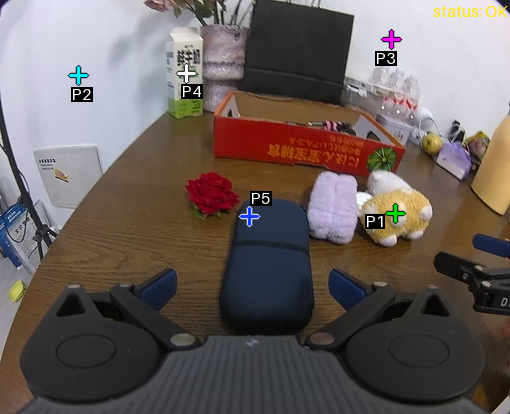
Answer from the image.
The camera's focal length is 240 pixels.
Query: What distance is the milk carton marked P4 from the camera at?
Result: ~475 millimetres.
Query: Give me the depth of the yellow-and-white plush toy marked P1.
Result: ~225 millimetres.
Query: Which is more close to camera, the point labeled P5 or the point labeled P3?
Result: The point labeled P5.
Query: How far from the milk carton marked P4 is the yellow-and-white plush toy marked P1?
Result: ~516 millimetres.
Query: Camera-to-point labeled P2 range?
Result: ~560 millimetres.
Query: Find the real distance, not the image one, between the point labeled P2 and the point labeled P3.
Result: ~1053 millimetres.
